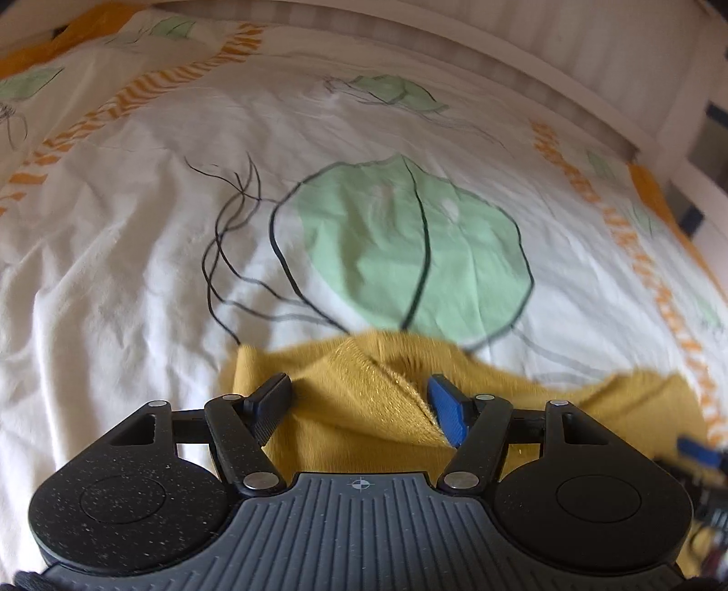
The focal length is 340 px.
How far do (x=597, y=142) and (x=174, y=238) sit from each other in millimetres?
1209

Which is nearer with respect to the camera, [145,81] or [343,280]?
[343,280]

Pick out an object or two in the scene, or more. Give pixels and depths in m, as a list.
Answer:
- bunched sweater [364,409]: 0.129 m
- bed [114,282]: 0.165 m

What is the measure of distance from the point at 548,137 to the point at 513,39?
1.061ft

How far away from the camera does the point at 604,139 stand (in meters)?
0.848

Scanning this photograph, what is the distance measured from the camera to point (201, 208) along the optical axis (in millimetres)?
234

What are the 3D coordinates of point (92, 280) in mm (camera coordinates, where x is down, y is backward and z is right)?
(-14, -158, -162)

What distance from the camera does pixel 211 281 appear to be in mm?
195

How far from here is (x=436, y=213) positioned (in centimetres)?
32.1

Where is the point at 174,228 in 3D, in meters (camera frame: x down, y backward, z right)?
(-0.054, -0.212, -0.132)

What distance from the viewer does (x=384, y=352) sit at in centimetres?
18.6

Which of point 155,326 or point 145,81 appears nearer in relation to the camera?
point 155,326

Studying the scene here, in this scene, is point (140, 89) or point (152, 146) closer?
point (152, 146)

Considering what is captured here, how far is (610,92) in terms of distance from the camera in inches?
28.24

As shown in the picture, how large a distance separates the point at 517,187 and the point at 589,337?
0.264 m

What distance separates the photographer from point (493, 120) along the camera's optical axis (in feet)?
2.202

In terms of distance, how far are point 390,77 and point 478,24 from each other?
358 mm

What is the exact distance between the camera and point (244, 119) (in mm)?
363
